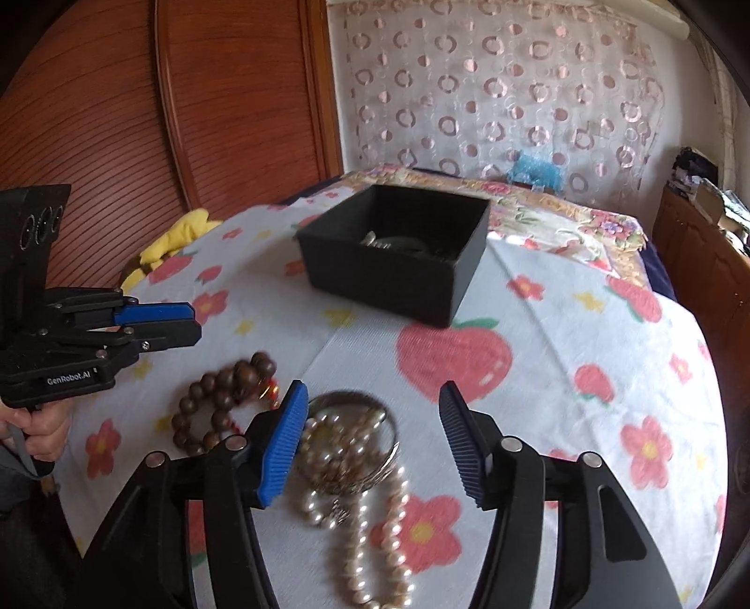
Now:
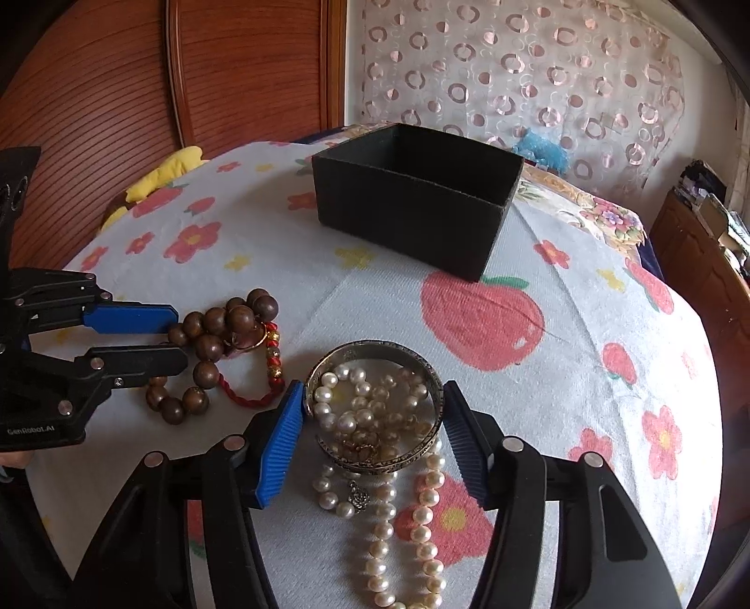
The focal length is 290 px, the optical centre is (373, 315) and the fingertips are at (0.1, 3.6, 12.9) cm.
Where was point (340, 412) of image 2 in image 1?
[319, 448]
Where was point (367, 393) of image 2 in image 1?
[340, 432]
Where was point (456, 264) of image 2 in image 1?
[427, 316]
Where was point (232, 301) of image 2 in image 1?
[239, 363]
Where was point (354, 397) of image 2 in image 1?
[330, 437]
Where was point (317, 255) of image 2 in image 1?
[309, 317]
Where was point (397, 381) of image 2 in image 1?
[364, 422]
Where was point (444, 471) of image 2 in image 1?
[408, 491]
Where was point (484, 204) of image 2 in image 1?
[441, 264]
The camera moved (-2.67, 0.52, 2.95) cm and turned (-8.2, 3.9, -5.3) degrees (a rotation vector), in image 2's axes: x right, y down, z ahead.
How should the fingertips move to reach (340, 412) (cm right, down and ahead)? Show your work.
In image 1: (319, 448)
Lens distortion: too large to triangulate
Depth ≈ 11.4 cm
Right of the camera ≈ -1.4 cm
Down from the camera ≈ 4.0 cm
From the fingertips = (right, down, depth) − fingertips = (-1.4, 4.0, 11.4) − (0.1, 3.6, 12.9) = (-1.5, 0.4, -1.5) cm
Between the fingers? yes
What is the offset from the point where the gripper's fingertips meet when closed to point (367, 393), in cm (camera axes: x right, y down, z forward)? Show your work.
In image 1: (340, 432)
Lens distortion: small
Without the rotation = (340, 432) rotated by (8.2, -3.9, 5.3) degrees = (313, 383)
Shift in x = 313 − 367 = -54 px
Pixels from centre = 313 − 373 = -60 px
Depth = (focal length × move right − pixels from centre × move ahead) / shift = (290 × (-2.67) − (-60) × 2.95) / (-54) = (-774.3 − (-177)) / (-54) = -597.3 / (-54) = 11.1 cm
Right of the camera = (x − centre x) × depth / focal length = (367 − 373) × 11.1 / 290 = -0.2 cm
Down from the camera = (y − centre y) × depth / focal length = (393 − 315) × 11.1 / 290 = 3.0 cm
From the fingertips = (right, down, depth) − fingertips = (-0.2, 3.0, 11.1) − (0.1, 3.6, 12.9) = (-0.3, -0.6, -1.8) cm
Between the fingers? maybe
